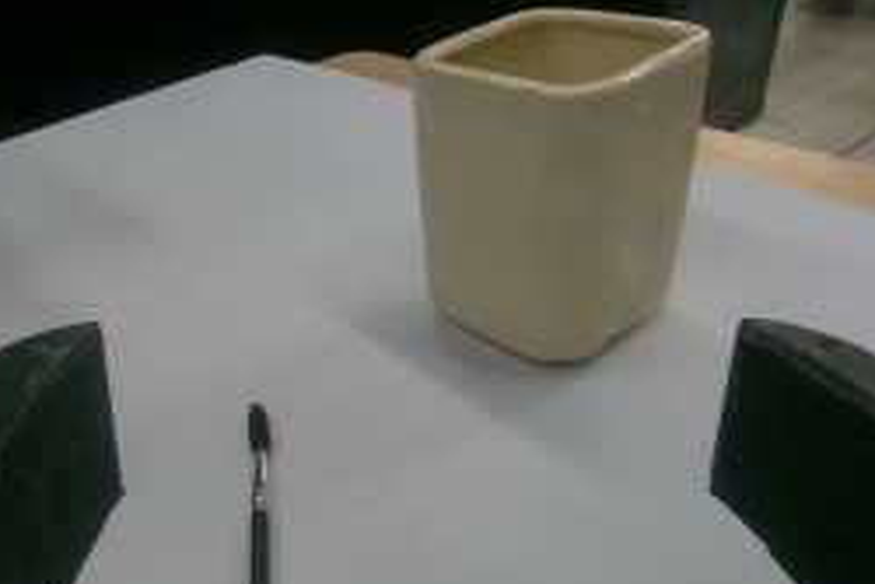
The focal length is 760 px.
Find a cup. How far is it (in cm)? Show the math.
Location: (572, 57)
Endpoints: (528, 356), (566, 12)
Apparent size = √((566 - 528)² + (356 - 12)²) = 346 px
Actual size ≈ 13.4 cm
Depth = focal length · actual size / apparent size = 760 · 13.4 / 346 = 29.4 cm
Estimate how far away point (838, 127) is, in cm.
201.1
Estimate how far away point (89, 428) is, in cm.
9.4
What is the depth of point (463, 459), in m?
0.260
